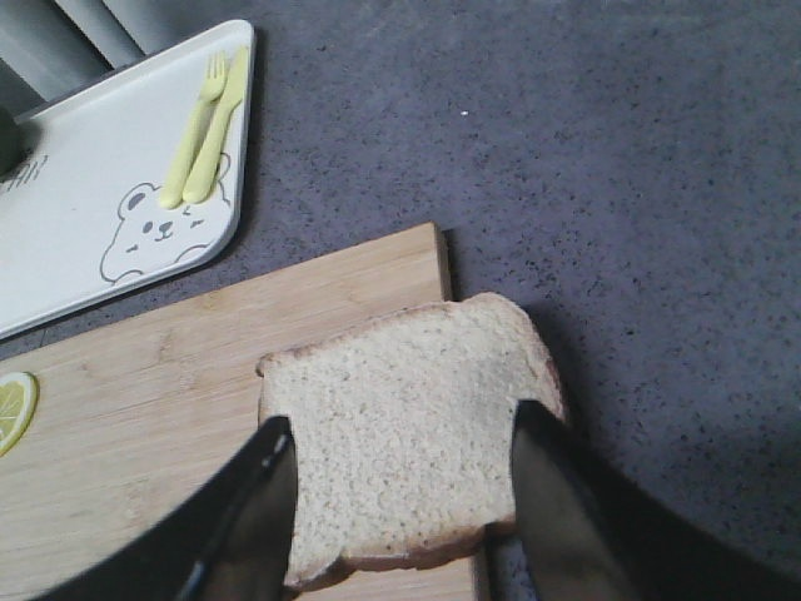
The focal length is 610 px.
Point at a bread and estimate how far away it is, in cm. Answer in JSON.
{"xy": [398, 406], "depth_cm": 26.4}
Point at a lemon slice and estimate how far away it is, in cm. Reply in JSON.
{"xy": [20, 413], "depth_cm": 38.4}
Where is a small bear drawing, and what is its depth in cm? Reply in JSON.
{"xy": [154, 237], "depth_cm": 44.9}
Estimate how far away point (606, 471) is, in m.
0.087
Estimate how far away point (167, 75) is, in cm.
56.8
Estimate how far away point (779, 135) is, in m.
0.292
